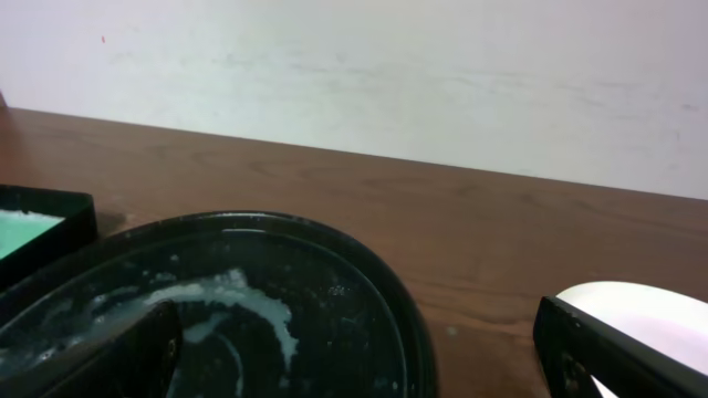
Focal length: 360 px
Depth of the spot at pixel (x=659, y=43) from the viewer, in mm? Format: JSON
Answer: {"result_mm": 449}
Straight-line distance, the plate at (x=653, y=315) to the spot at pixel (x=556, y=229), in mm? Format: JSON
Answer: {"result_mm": 159}
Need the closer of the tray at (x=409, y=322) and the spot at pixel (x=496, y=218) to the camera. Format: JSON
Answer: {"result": "tray at (x=409, y=322)"}
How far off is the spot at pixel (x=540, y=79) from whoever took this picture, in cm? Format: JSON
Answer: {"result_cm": 50.3}
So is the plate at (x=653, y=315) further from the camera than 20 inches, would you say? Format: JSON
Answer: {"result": false}
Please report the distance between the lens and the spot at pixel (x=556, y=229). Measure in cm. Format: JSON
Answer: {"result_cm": 44.1}
